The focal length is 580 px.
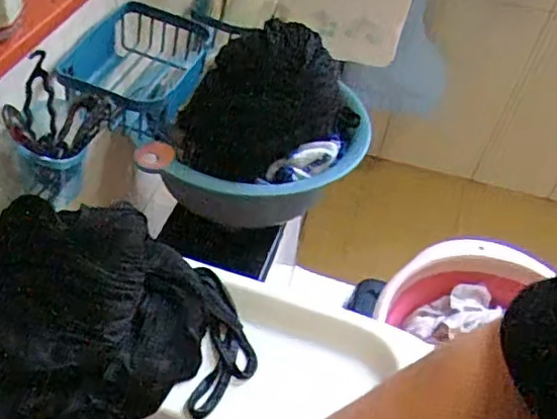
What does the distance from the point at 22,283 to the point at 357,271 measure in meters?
1.73

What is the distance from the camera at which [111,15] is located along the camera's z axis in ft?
2.23

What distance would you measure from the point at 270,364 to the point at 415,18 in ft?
3.19

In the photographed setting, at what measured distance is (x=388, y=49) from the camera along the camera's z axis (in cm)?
121.4

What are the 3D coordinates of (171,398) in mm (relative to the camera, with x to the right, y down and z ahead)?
(-92, 163, 493)

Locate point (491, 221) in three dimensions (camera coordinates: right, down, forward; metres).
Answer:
(0.702, 0.041, 2.080)

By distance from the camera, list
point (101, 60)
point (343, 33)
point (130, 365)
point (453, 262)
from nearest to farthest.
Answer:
1. point (130, 365)
2. point (101, 60)
3. point (453, 262)
4. point (343, 33)

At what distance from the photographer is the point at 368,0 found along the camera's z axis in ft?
3.96

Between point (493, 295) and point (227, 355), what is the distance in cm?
60.1

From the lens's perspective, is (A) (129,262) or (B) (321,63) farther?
(B) (321,63)

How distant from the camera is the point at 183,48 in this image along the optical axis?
0.72m

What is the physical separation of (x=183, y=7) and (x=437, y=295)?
23.25 inches

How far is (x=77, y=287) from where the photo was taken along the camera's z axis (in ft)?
1.64

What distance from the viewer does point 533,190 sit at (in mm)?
1943

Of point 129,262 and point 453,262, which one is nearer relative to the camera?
point 129,262

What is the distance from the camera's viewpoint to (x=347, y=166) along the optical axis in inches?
28.74

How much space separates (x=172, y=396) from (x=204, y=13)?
56.2cm

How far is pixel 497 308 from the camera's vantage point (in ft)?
3.20

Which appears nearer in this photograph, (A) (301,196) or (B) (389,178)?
(A) (301,196)

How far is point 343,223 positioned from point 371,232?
0.393ft

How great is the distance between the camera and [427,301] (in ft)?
3.19

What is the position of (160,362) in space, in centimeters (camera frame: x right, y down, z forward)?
(-10.4, 13.5, 50.1)

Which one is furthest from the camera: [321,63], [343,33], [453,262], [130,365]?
[343,33]
